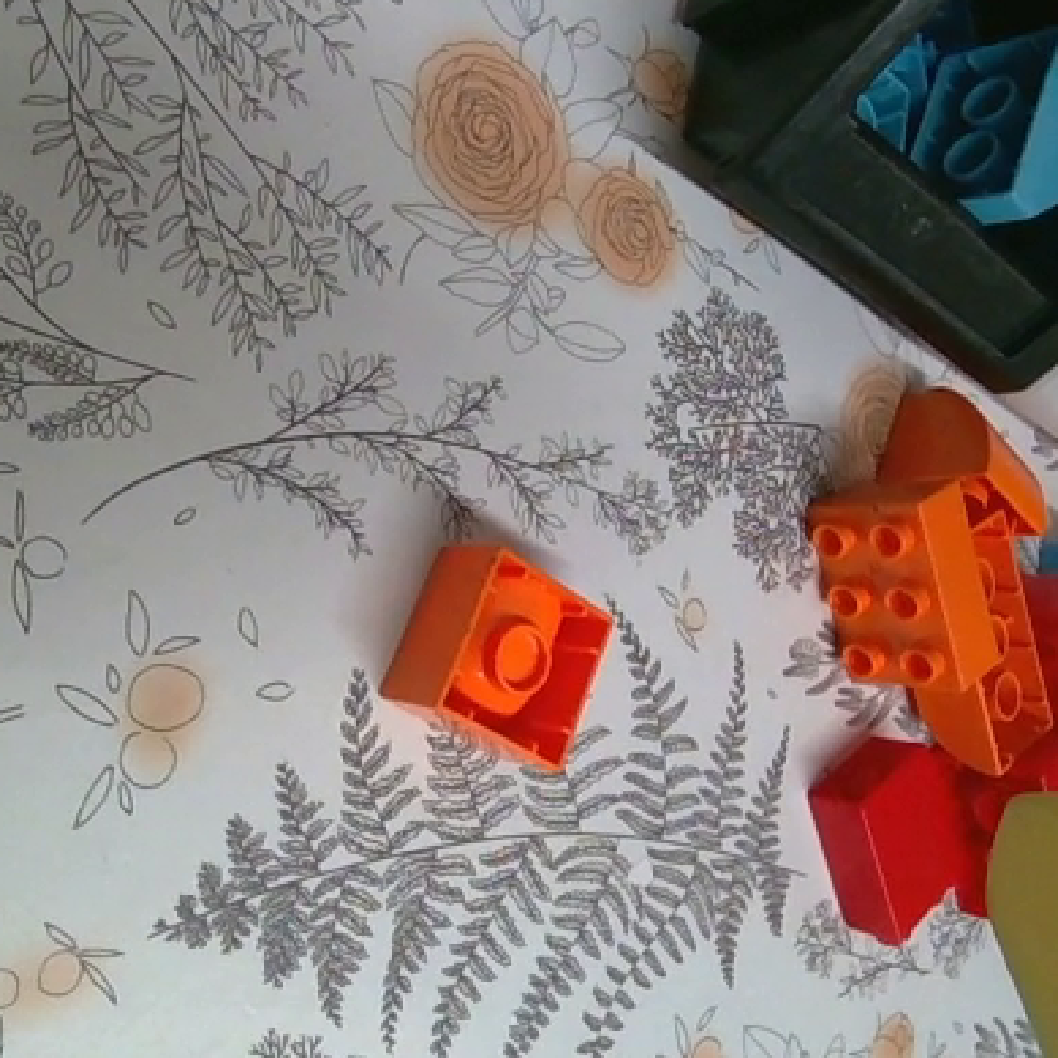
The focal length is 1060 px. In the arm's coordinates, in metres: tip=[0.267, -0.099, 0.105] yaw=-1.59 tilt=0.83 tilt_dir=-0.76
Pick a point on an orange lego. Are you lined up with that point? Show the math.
Orange lego: at (501, 648)
Spot straight below the gripper: (120, 739)
Offset right in the picture ~ 0.064 m
Offset up in the picture ~ 0.012 m
Picture right, in the arm's axes = (cos(yaw), sin(yaw)) = (cos(-1.59), sin(-1.59)) = (-0.019, -1.000)
Picture up, in the arm's axes = (-sin(yaw), cos(yaw)) = (1.000, -0.019)
Move = offset right * picture right + offset up * picture up = 0.064 * (-0.019, -1.000) + 0.012 * (1.000, -0.019) = (0.011, -0.064) m
New position = tip + move = (0.267, -0.099) + (0.011, -0.064) = (0.278, -0.163) m
Length of the move = sqrt(0.011**2 + (-0.064)**2) = 0.065 m
Lined up (within 0.02 m)? 0.065 >= 0.02, so no
